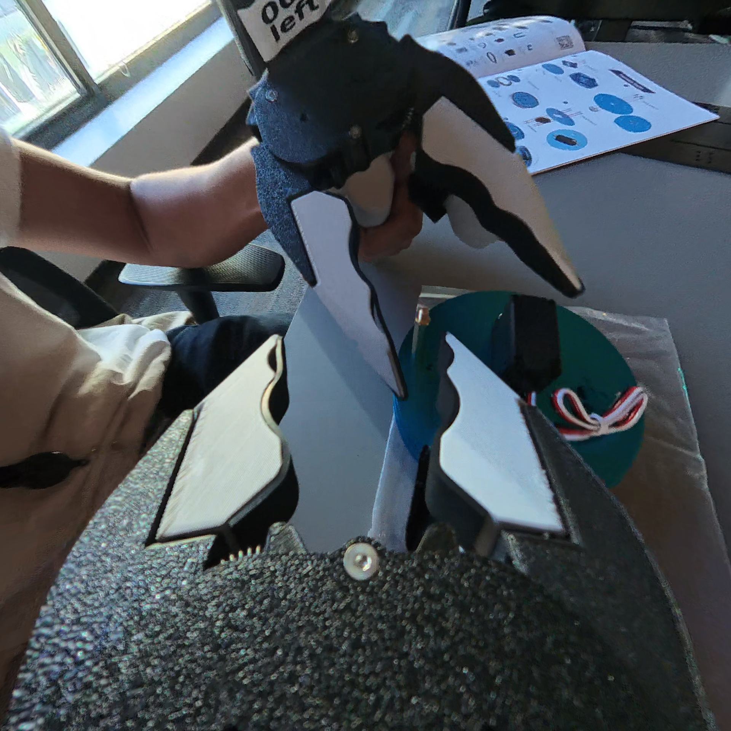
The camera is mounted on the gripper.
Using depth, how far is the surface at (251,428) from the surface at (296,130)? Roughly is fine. About 5 inches.
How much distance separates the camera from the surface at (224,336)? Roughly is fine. About 16 inches.
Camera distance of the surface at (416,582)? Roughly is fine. About 2 inches.
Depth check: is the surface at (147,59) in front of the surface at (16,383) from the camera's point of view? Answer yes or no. No.
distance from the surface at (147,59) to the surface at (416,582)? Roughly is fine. About 96 inches.
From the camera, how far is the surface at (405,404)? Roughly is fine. About 6 inches.
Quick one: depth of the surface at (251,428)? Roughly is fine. About 3 inches.
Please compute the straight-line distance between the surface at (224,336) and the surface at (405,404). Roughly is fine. About 13 inches.
